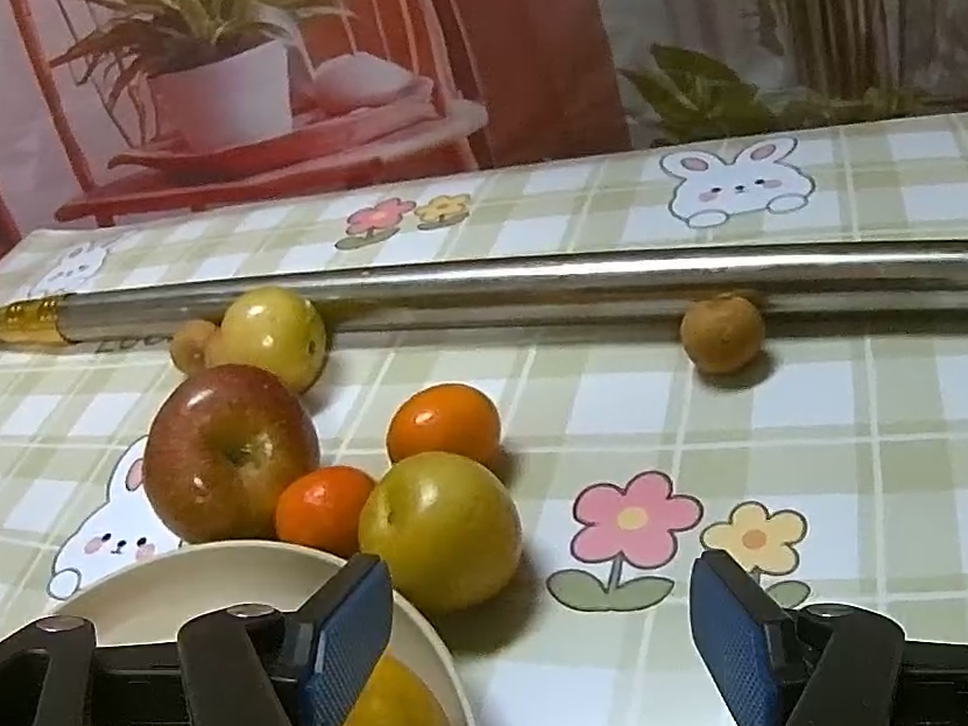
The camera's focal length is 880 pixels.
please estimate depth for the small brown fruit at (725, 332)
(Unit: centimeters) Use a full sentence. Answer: The z-distance from the camera to the small brown fruit at (725, 332) is 30.6 cm.
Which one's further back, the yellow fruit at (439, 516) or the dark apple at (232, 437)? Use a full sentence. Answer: Between the yellow fruit at (439, 516) and the dark apple at (232, 437), the greater distance from the camera belongs to the dark apple.
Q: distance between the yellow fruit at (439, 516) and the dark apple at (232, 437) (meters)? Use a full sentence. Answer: Measured point to point, the yellow fruit at (439, 516) and the dark apple at (232, 437) are 0.087 m apart.
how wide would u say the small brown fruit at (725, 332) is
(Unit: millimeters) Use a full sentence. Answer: The small brown fruit at (725, 332) has a width of 30 mm.
